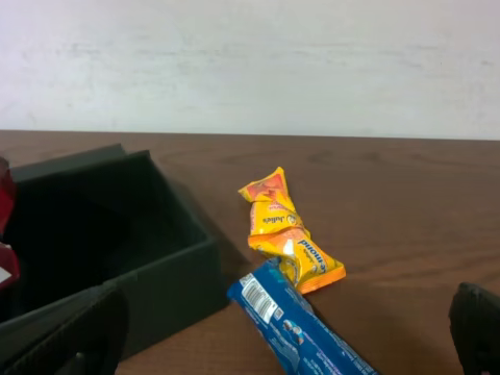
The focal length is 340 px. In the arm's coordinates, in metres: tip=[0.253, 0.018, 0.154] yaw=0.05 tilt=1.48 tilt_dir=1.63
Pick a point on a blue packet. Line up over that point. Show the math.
Blue packet: at (311, 350)
Spot straight below the gripper: below the image
Gap right in the image ≈ 0.014 m
Gap up in the image ≈ 0.072 m
Image right, in the arm's axes = (cos(yaw), sin(yaw)) = (cos(0.05), sin(0.05)) = (0.999, 0.050)
Image up, in the arm's axes = (-sin(yaw), cos(yaw)) = (-0.050, 0.999)
Move = gap right × image right + gap up × image up = 0.014 × (0.999, 0.050) + 0.072 × (-0.050, 0.999) = (0.010, 0.073) m
Target = tip + move = (0.253, 0.018) + (0.010, 0.073) = (0.263, 0.091) m
Distance to move = √(0.010² + 0.073²) = 0.074 m
Lined up already (within 0.02 m)? 0.074 ≥ 0.02, so no
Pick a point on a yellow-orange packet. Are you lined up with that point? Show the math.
Yellow-orange packet: at (279, 238)
Spot straight below the gripper: below the image
Gap right in the image ≈ -0.011 m
Gap up in the image ≈ 0.190 m
Image right, in the arm's axes = (cos(yaw), sin(yaw)) = (cos(0.05), sin(0.05)) = (0.999, 0.050)
Image up, in the arm's axes = (-sin(yaw), cos(yaw)) = (-0.050, 0.999)
Move = gap right × image right + gap up × image up = -0.011 × (0.999, 0.050) + 0.190 × (-0.050, 0.999) = (-0.020, 0.189) m
Target = tip + move = (0.253, 0.018) + (-0.020, 0.189) = (0.233, 0.207) m
Distance to move = √((-0.020)² + 0.189²) = 0.190 m
Lined up (within 0.02 m)? 0.190 ≥ 0.02, so no
